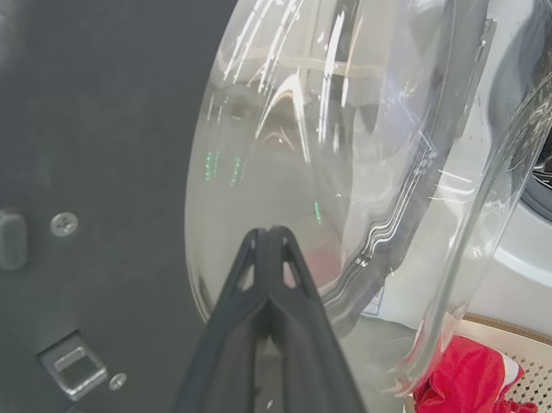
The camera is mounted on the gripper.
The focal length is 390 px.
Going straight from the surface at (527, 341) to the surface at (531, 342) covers 0.6 cm.
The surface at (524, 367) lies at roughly 54.6 cm from the camera.
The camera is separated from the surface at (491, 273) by 51.0 cm.
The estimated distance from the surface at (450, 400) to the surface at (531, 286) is 17.8 cm.
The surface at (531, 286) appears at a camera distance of 49.8 cm.
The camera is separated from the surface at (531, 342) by 52.8 cm.
